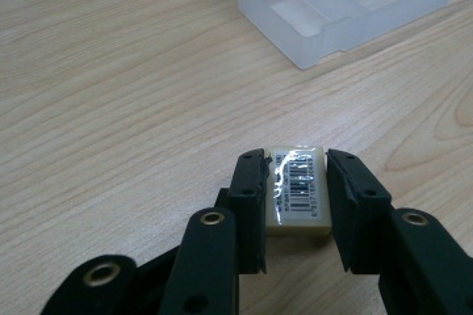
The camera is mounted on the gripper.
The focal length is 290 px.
In three-dimensional space, how far apart are the white label at [296, 171] and the small cream eraser at [297, 202]?
0.5 inches
What's the minimum gripper opening that fits around the white label at [296, 171]?
0.5 inches
